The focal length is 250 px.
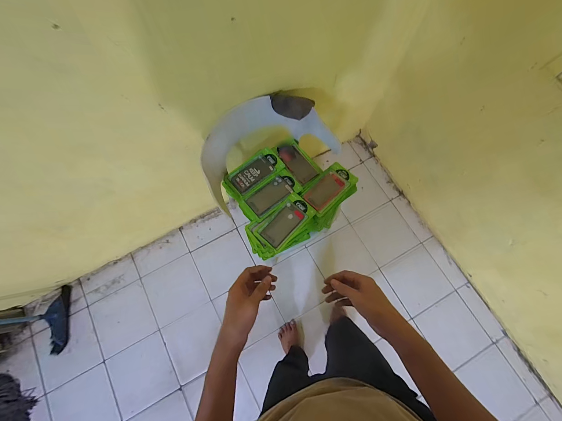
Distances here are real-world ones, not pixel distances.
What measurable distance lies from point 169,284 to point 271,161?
0.916 m

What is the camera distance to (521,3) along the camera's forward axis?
650 mm

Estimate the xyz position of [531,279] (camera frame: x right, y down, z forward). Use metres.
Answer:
(1.016, 0.280, 0.996)

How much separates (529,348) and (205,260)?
1665 mm

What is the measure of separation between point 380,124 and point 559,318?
43.13 inches

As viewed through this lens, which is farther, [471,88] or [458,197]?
[458,197]

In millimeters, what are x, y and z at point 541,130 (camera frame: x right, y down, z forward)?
(788, -243, 744)

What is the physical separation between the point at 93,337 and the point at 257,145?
125.7cm

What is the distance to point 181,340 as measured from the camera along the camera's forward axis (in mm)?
1253

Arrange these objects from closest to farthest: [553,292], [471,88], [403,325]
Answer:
[403,325] < [471,88] < [553,292]

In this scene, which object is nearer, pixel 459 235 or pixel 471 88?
pixel 471 88

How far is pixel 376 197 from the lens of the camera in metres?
1.453

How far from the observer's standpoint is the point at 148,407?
115.2 centimetres

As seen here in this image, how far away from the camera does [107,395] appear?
45.19 inches

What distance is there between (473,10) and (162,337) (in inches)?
70.86

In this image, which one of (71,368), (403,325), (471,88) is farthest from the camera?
(71,368)

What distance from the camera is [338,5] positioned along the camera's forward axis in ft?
3.325

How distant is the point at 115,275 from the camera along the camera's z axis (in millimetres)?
1326

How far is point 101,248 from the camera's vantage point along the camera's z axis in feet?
4.363

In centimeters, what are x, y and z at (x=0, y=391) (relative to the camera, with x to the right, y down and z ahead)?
(-131.2, 84.9, 115.0)

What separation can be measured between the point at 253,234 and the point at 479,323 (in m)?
1.286

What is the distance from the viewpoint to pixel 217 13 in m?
1.062

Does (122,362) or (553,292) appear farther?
(122,362)
